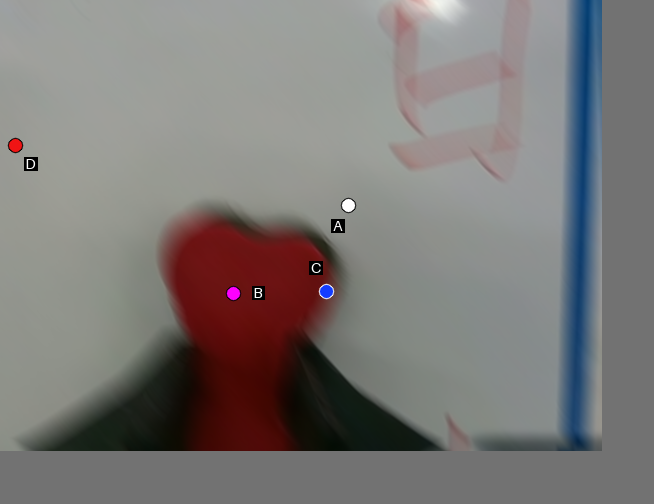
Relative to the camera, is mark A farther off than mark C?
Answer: yes
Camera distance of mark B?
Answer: I'd say 13.0cm.
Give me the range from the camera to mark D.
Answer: Mark D sits about 13.0cm away.
